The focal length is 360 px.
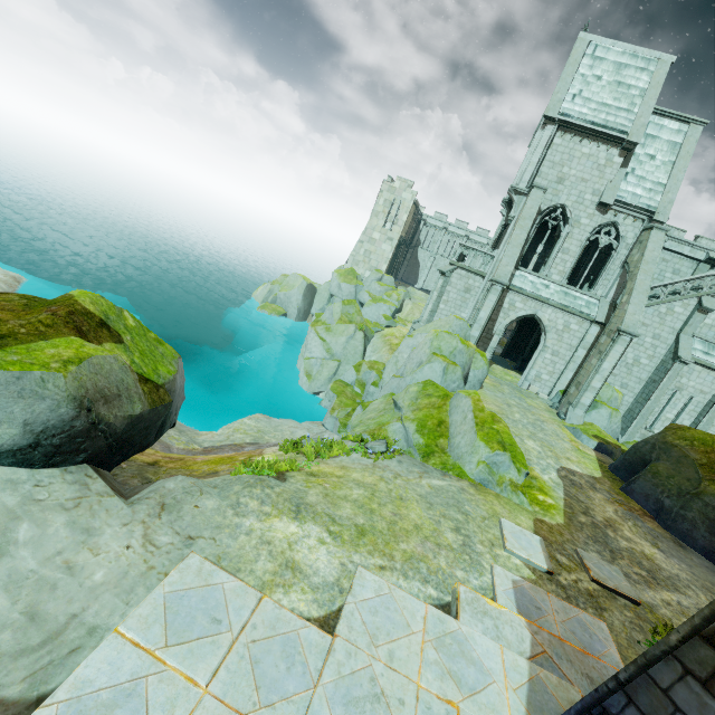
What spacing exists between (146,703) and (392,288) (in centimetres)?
4608

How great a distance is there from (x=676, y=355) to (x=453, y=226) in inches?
1645

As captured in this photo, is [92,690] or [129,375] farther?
[129,375]

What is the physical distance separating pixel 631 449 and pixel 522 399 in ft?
22.0

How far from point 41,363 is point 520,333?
35.7 m

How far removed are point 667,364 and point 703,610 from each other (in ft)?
81.8

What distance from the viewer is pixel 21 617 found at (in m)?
3.66

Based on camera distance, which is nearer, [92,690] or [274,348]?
[92,690]

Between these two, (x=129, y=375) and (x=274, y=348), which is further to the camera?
(x=274, y=348)

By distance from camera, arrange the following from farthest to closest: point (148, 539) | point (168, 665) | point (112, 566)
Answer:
point (148, 539)
point (112, 566)
point (168, 665)

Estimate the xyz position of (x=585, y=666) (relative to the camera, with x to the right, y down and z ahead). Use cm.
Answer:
(346, 468, 542)

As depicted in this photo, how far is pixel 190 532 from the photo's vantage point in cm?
529

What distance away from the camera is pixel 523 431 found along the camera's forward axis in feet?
52.1

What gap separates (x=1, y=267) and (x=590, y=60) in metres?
45.6

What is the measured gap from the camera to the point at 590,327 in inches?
883

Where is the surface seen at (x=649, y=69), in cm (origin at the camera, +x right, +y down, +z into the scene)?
(1726, -1700, 2112)

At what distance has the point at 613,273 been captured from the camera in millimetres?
22422

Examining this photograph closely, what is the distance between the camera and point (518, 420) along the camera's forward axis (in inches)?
676

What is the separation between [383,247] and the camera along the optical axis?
4838 cm

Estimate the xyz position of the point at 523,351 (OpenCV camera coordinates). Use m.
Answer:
(15.63, -0.58, 33.69)

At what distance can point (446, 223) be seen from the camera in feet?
190

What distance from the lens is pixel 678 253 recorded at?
78.0ft

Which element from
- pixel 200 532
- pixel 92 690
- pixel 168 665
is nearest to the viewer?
pixel 92 690
